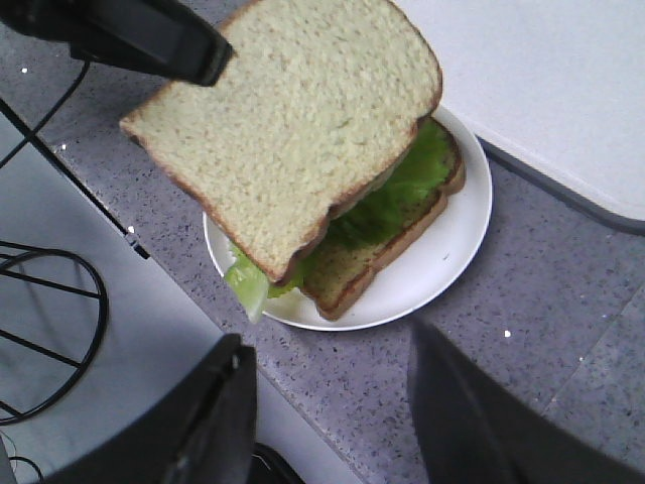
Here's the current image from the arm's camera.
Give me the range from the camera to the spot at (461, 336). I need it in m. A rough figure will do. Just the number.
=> 0.28
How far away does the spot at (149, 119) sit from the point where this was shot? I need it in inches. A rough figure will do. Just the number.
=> 10
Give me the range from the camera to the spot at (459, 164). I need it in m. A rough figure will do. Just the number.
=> 0.31
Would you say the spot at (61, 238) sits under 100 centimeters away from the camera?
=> no
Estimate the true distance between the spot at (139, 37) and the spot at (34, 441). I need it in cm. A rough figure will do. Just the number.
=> 131
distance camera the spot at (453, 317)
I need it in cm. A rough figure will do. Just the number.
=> 29
